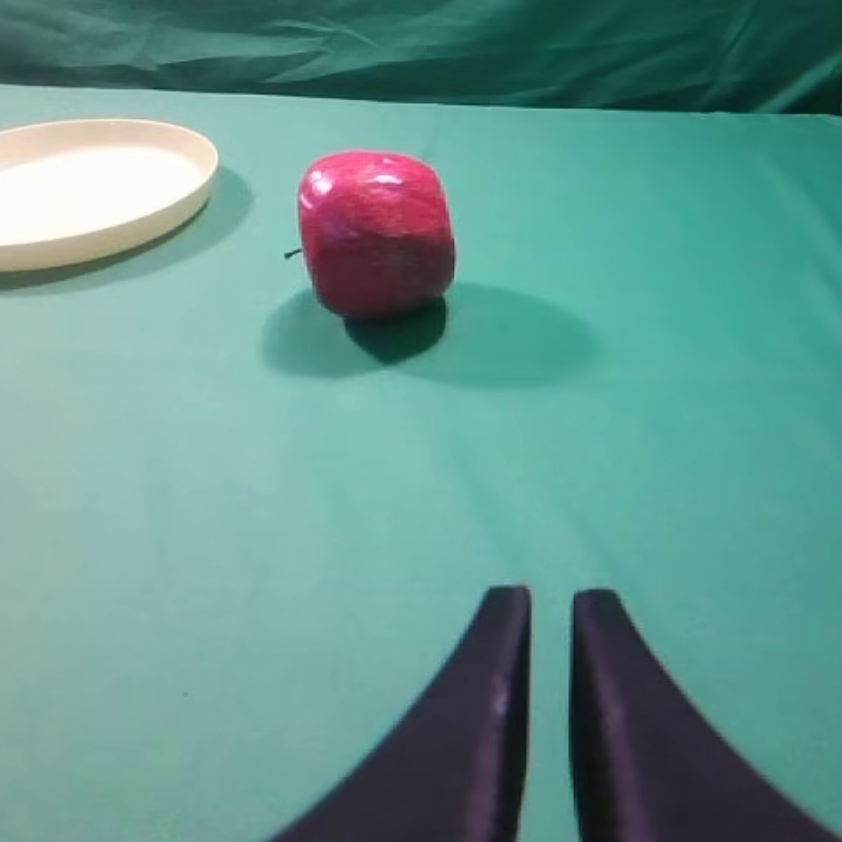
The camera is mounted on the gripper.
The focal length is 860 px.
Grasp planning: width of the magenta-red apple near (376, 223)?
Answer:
6.6 cm
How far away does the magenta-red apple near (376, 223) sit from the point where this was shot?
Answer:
37.8 cm
